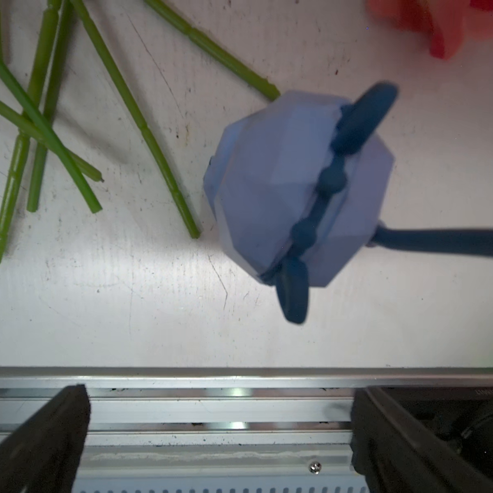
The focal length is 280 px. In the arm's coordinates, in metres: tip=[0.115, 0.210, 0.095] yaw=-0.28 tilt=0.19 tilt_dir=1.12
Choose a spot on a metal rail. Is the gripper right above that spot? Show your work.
Metal rail: pixel (229, 409)
Where the gripper would land: (223, 286)
Error right in the image ≈ 0.005 m
Error up in the image ≈ -0.094 m
Image right, in the arm's axes = (cos(yaw), sin(yaw)) = (cos(-0.28), sin(-0.28)) = (0.961, -0.276)
Image up, in the arm's axes = (-sin(yaw), cos(yaw)) = (0.276, 0.961)
Move = error right × image right + error up × image up = 0.005 × (0.961, -0.276) + (-0.094) × (0.276, 0.961) = (-0.021, -0.092) m
Target = tip + move = (0.115, 0.210) + (-0.021, -0.092) = (0.094, 0.118) m
Distance to move = √((-0.021)² + (-0.092)²) = 0.094 m
Lined up (within 0.02 m)? 0.094 ≥ 0.02, so no
